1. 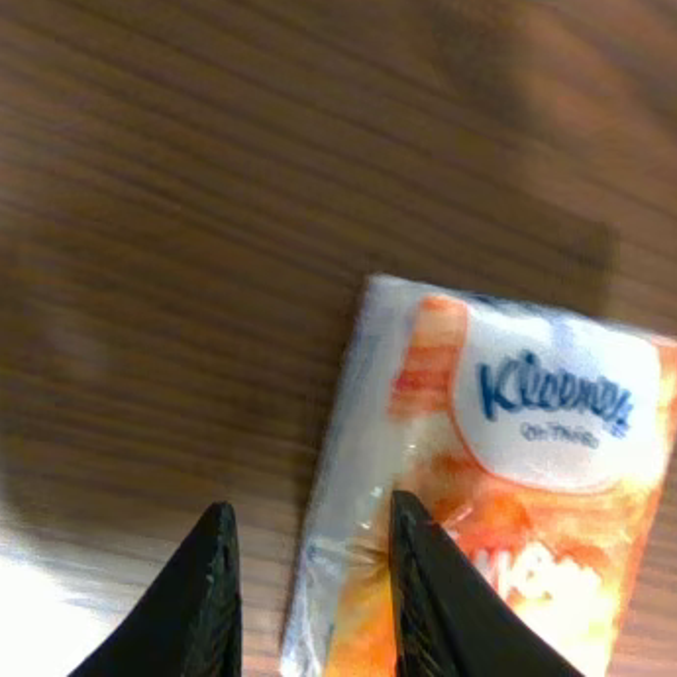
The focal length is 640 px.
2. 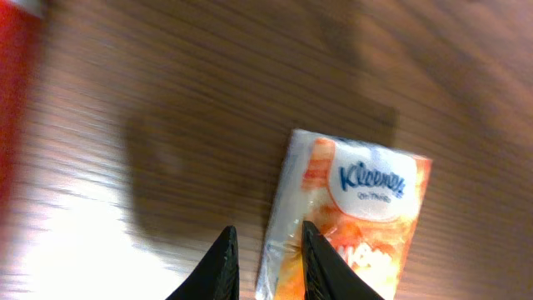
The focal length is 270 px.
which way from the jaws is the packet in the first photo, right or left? right
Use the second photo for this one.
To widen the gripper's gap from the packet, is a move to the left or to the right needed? left
